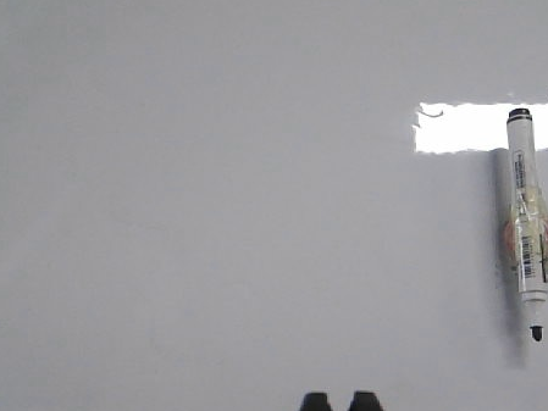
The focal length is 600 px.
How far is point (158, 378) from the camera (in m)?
0.332
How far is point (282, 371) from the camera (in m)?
0.334
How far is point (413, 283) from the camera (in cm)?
35.0
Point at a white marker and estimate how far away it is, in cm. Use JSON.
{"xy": [529, 231], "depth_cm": 34.0}
